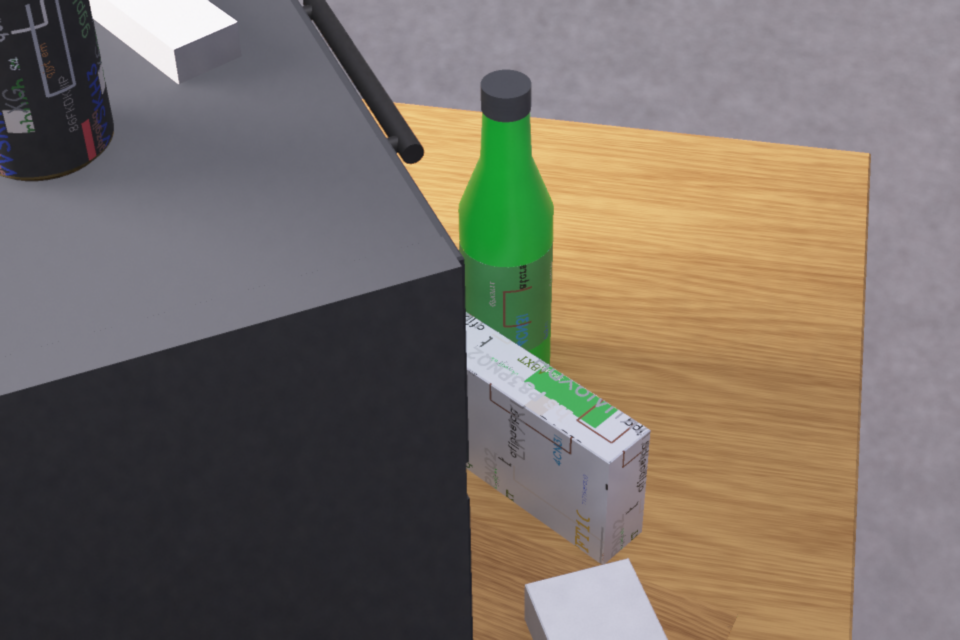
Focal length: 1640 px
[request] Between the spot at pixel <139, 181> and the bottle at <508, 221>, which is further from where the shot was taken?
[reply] The bottle at <508, 221> sits farther back.
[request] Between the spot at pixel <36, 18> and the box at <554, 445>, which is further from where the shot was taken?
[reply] The box at <554, 445> sits farther back.
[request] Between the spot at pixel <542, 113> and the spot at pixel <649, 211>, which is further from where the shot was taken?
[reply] The spot at pixel <542, 113> sits farther back.
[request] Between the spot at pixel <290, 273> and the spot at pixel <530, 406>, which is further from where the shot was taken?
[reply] The spot at pixel <530, 406> sits farther back.
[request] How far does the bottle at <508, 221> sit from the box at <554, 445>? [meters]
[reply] Somewhere around 0.142m.
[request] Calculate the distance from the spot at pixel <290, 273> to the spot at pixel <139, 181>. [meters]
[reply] Somewhere around 0.080m.
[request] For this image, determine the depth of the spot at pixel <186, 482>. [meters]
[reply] The depth is 0.576m.
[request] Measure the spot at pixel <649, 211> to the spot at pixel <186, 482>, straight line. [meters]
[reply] Somewhere around 0.719m.
